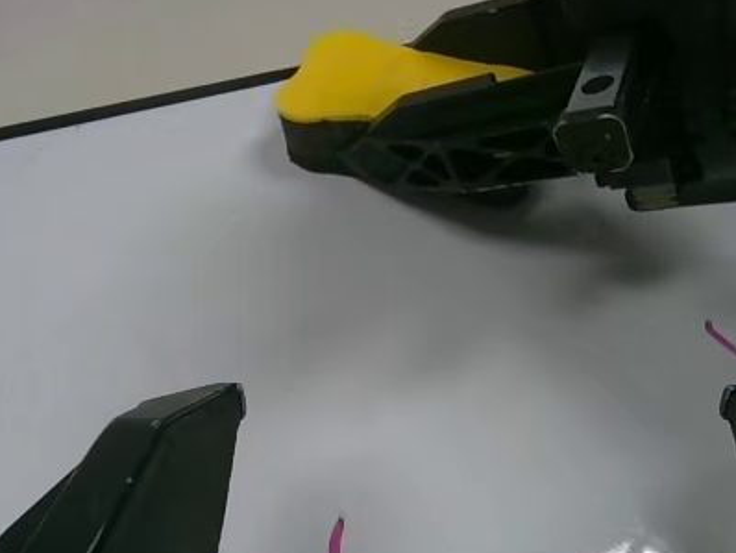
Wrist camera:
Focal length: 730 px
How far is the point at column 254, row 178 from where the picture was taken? Its depth is about 20.9cm.
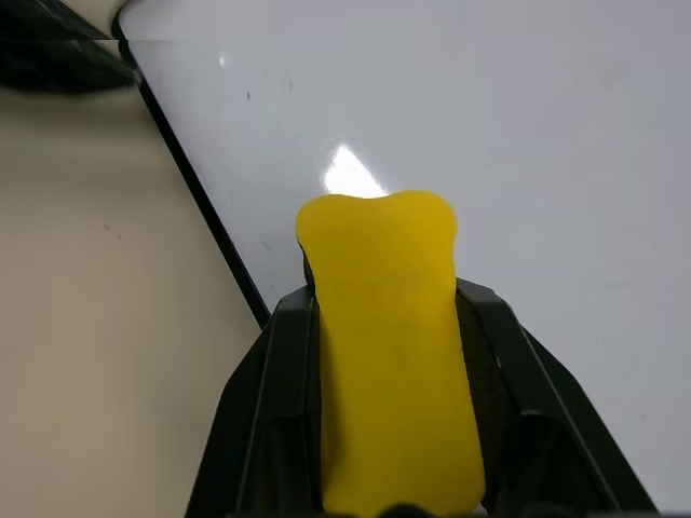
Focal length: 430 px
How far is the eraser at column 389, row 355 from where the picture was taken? Its depth is about 8.1cm.
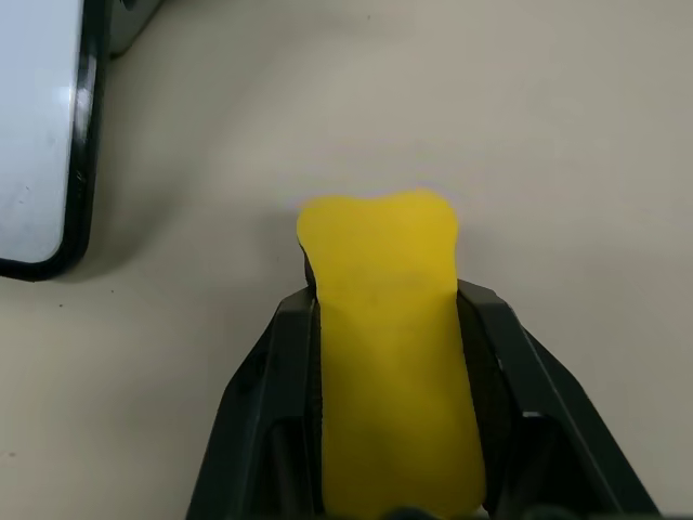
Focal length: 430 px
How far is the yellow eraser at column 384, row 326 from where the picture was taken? Its depth is about 8.4cm.
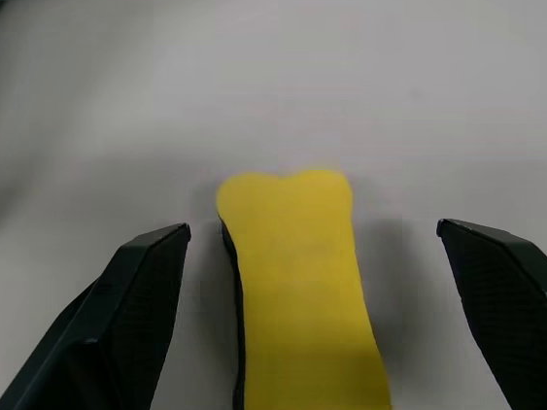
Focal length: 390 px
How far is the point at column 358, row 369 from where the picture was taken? Its depth is about 8.7cm.
